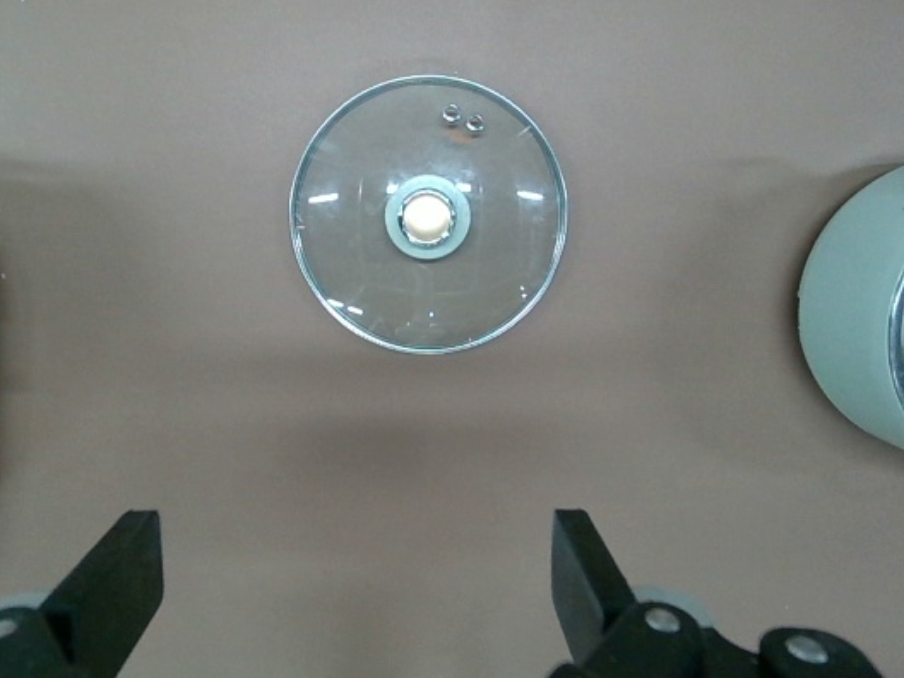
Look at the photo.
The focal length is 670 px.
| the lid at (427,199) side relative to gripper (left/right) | Right. |
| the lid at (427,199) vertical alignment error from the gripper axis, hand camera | 9.0cm up. |
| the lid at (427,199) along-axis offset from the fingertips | 40.4cm. |
